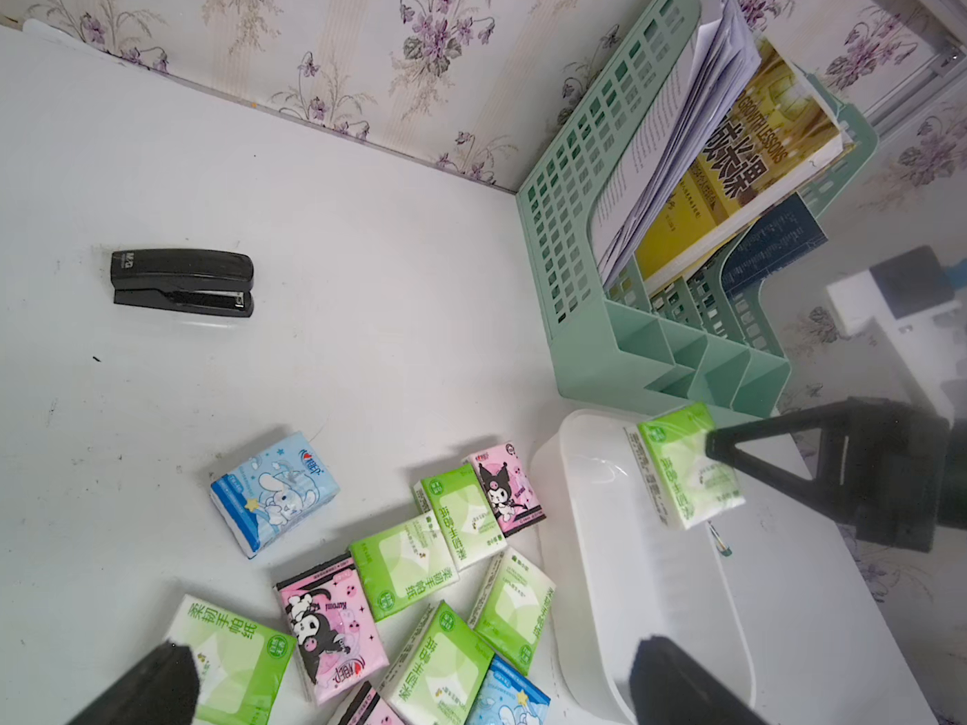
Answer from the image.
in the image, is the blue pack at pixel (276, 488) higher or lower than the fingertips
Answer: Higher.
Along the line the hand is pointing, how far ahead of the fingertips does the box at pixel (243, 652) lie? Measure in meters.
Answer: Roughly 0.120 m.
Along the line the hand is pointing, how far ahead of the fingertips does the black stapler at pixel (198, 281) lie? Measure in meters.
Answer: Roughly 0.301 m.
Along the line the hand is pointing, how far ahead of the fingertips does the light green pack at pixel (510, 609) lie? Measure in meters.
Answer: Roughly 0.188 m.
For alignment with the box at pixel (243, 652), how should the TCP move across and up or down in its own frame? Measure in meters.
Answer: Left 0.103 m / down 0.163 m.
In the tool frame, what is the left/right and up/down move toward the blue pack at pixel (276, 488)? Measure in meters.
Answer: Left 0.100 m / down 0.114 m.
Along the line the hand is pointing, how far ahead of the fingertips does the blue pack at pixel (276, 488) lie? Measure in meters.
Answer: Roughly 0.204 m.
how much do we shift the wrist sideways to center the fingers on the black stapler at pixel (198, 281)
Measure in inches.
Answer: Left 6.7 in.
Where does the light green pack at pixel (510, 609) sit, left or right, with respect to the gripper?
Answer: Right.
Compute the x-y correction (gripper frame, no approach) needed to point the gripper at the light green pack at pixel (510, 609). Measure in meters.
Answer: Right 0.072 m / down 0.209 m.
